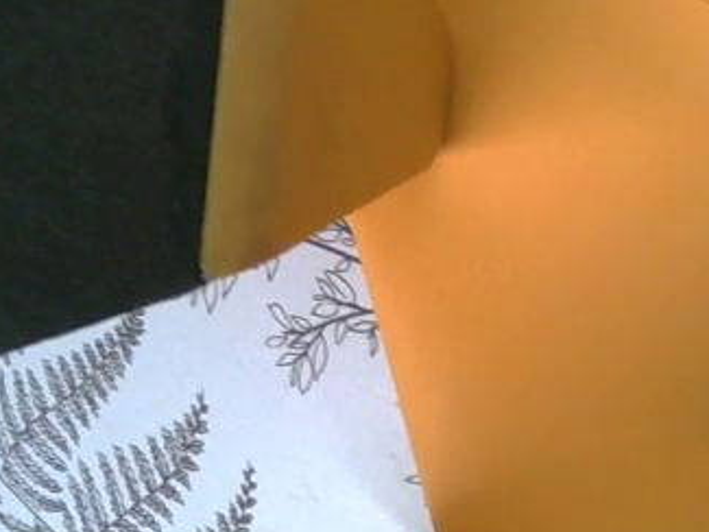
| nearer to lens (the creased orange paper sheet at pixel (681, 299) / the surface at (332, 461)) | creased orange paper sheet at pixel (681, 299) |
| nearer to lens (the surface at (310, 286) / the surface at (531, 29)) | surface at (531, 29) |
| nearer to lens (the surface at (227, 330) / the surface at (463, 439)) | surface at (463, 439) |
| the surface at (546, 238) range from camera (centimeters) | 8.8 |
| camera range to the surface at (681, 223) (centimeters) | 8.0 |
